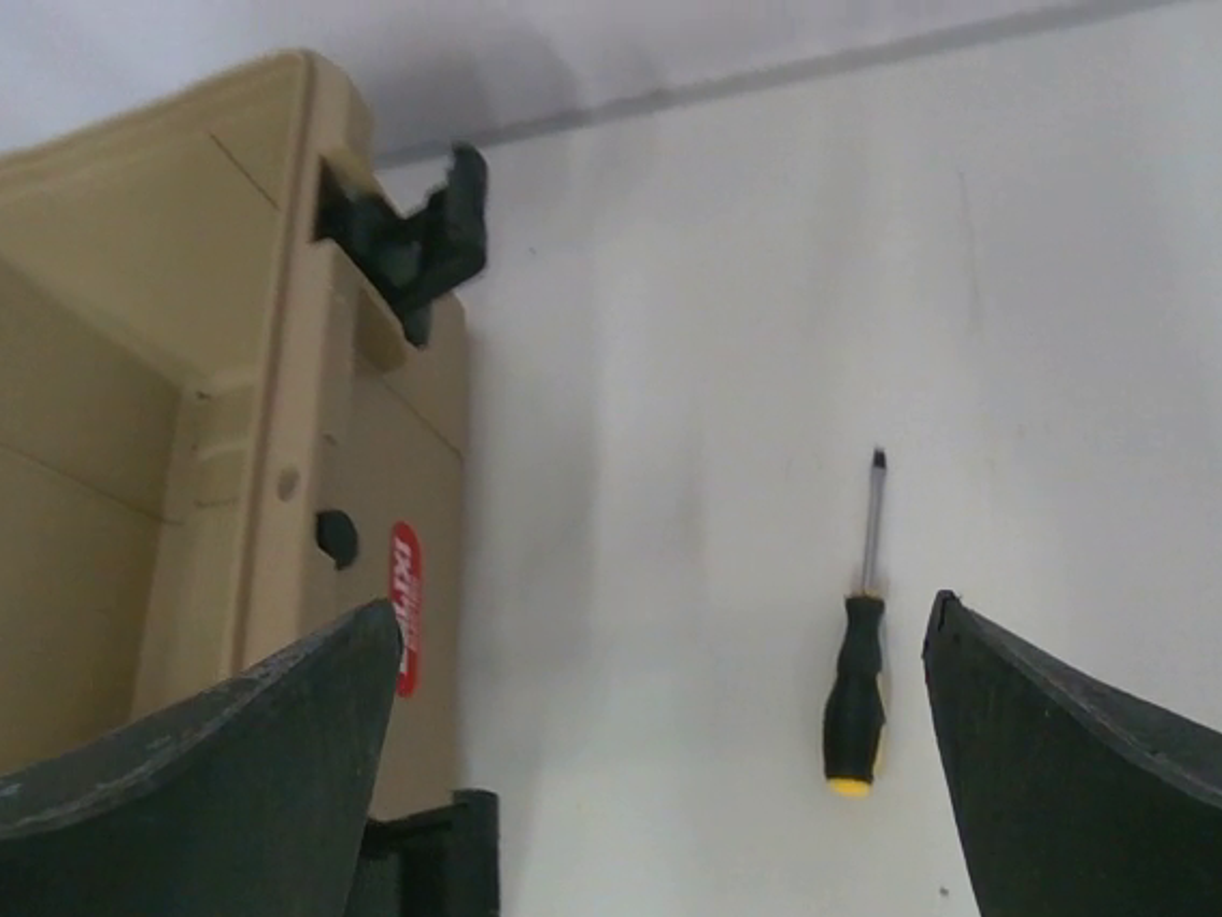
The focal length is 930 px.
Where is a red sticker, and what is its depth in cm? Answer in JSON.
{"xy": [405, 547], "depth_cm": 41.1}
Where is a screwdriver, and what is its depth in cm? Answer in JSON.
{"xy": [855, 700], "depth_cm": 37.4}
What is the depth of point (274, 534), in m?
0.297
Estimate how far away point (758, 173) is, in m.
0.531
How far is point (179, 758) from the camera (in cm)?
8.6
